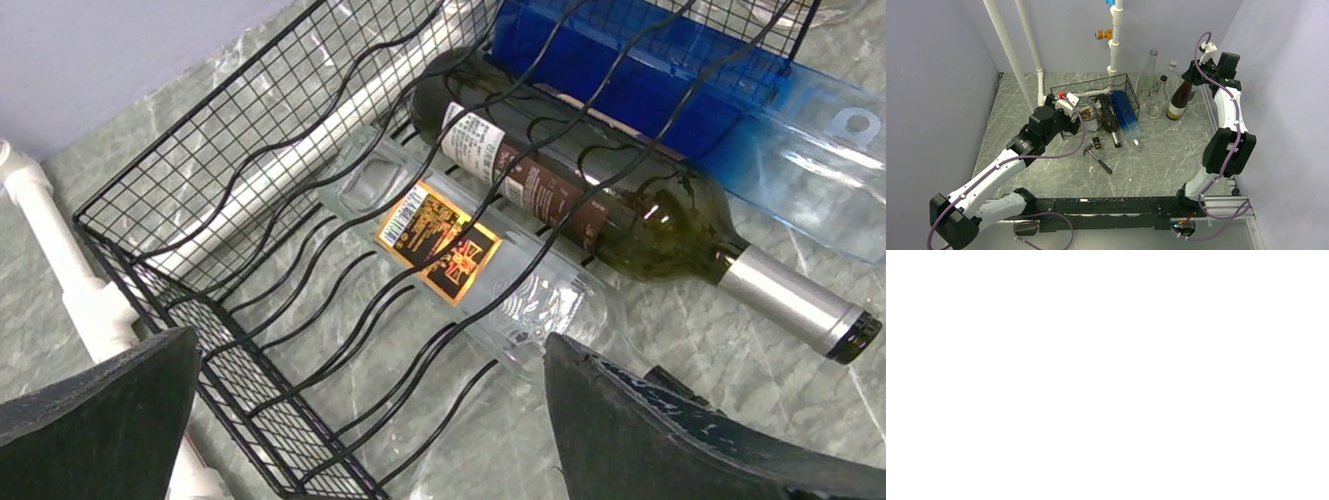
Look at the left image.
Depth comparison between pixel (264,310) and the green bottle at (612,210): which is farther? Pixel (264,310).
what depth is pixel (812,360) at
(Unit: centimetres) Approximately 35.6 cm.
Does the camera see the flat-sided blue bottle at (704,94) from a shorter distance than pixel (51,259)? Yes.
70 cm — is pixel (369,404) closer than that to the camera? Yes.
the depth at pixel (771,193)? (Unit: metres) Approximately 0.353 m.
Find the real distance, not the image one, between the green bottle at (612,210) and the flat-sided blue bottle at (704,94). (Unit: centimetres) Approximately 8.6 cm.
